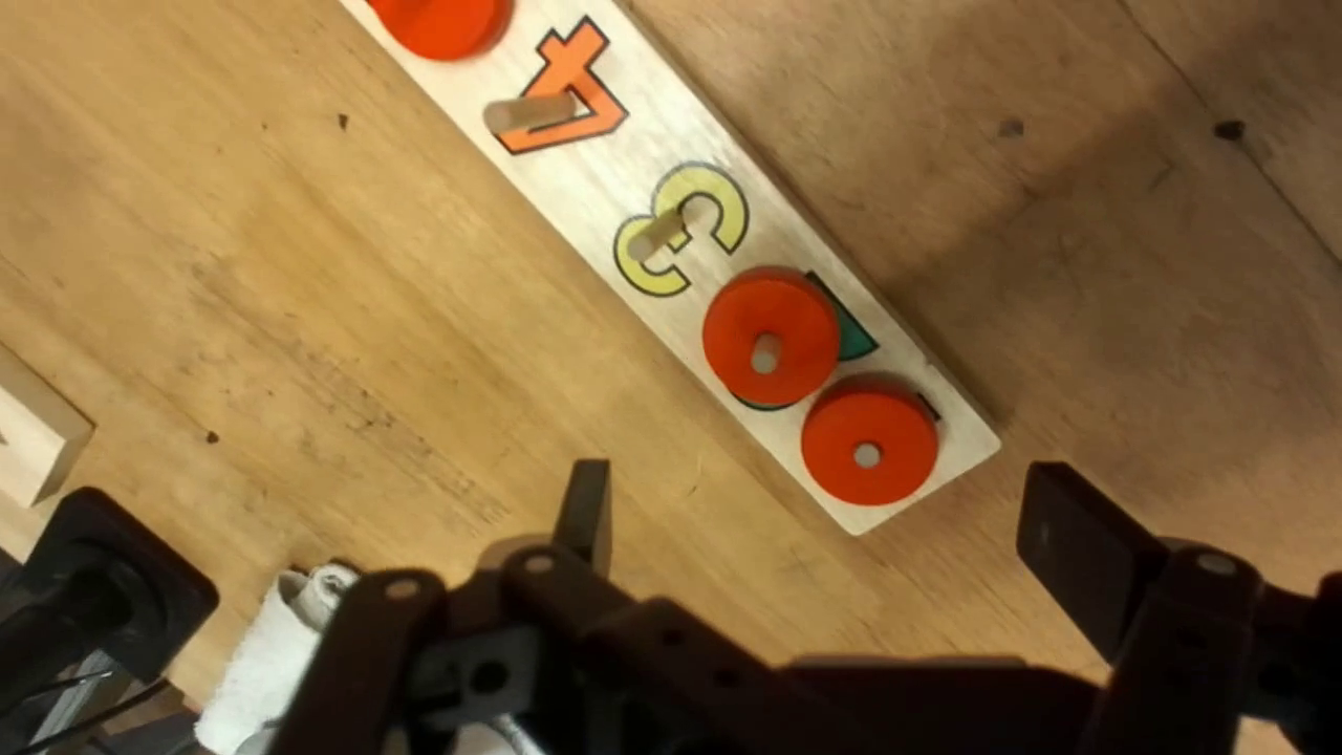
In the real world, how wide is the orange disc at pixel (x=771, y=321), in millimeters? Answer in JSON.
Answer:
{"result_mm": 36}
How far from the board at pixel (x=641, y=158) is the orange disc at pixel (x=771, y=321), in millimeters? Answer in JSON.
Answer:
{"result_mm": 58}
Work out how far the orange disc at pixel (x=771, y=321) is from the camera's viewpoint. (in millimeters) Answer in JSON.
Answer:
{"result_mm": 201}
